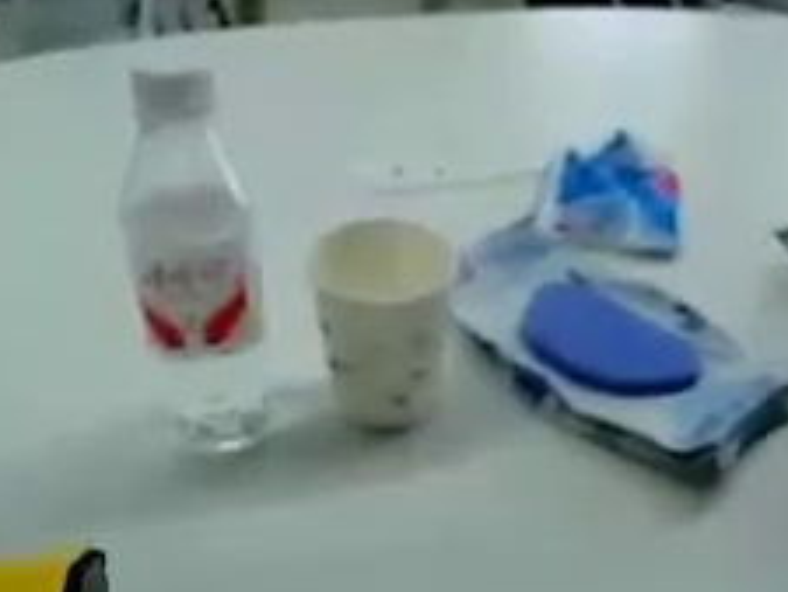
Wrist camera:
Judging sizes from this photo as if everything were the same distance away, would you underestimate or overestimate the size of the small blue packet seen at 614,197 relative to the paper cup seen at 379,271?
underestimate
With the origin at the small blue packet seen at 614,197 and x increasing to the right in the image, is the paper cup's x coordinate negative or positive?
negative
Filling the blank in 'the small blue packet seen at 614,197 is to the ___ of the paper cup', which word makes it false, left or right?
left
